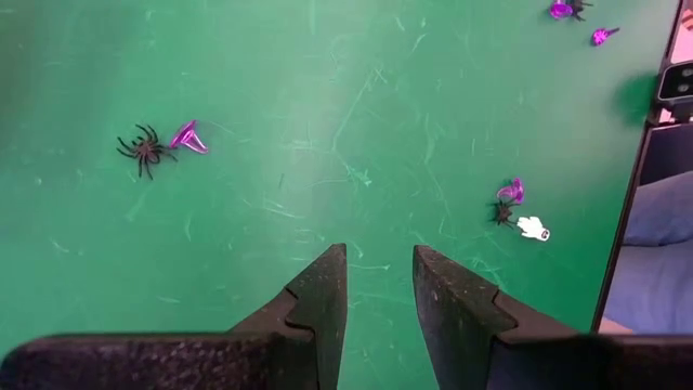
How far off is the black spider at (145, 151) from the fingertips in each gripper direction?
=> 143mm left, 7mm up and 126mm forward from the fingertips.
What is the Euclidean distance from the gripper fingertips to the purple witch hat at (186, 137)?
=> Estimated at 183mm.
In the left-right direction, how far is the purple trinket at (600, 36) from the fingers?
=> Should be 252mm right.
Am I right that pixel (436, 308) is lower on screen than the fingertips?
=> Yes.
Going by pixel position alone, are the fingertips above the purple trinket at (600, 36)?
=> No.
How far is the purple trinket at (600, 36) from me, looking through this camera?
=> Close to 363mm.
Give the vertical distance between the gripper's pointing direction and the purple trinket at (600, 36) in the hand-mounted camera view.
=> You need 91mm up.
